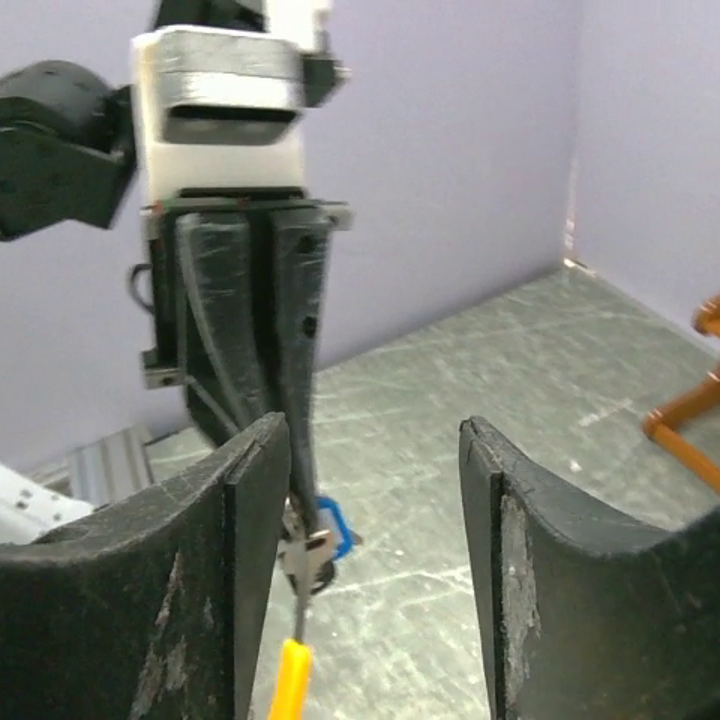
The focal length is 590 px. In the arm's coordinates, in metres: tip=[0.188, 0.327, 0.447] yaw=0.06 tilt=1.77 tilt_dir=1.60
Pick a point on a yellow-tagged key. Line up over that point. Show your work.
Yellow-tagged key: pixel (297, 656)
Going straight down, the gripper lands: below the image
Error right in the image: about -0.040 m
Error up in the image: about -0.019 m (measured parallel to the ground, though from here the point appears above the landing spot)
Image right, in the arm's axes = (cos(yaw), sin(yaw)) = (cos(0.06), sin(0.06)) = (0.998, 0.060)
Image up, in the arm's axes = (-sin(yaw), cos(yaw)) = (-0.060, 0.998)
Move = error right * image right + error up * image up = -0.040 * (0.998, 0.060) + (-0.019) * (-0.060, 0.998) = (-0.039, -0.021) m
New position = tip + move = (0.188, 0.327) + (-0.039, -0.021) = (0.149, 0.306) m
Distance to move = sqrt((-0.039)^2 + (-0.021)^2) = 0.044 m
Lined up before moving (within 0.02 m)? 0.044 >= 0.02, so no
